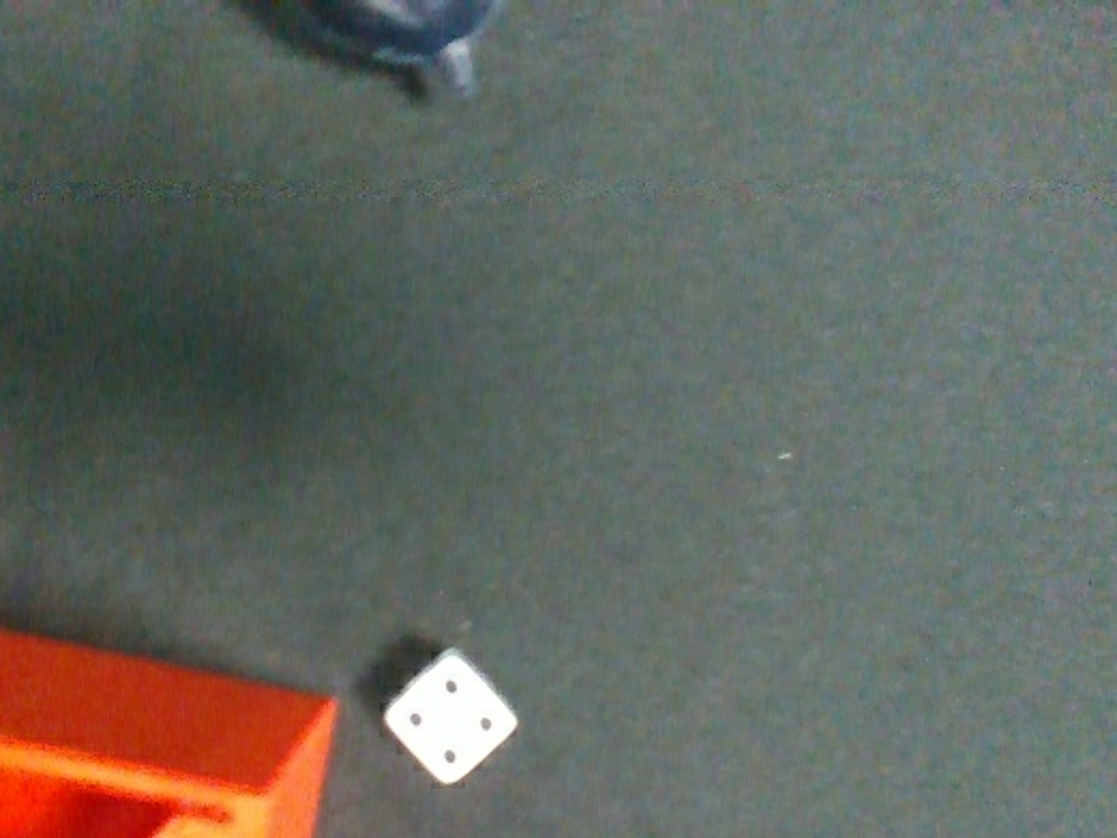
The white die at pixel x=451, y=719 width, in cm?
Around 1.8 centimetres
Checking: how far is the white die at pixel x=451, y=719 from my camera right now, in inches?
Around 8.6 inches
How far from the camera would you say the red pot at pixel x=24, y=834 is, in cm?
Around 23.3 centimetres
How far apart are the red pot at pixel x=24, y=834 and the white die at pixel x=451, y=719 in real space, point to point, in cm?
Around 8.1 centimetres
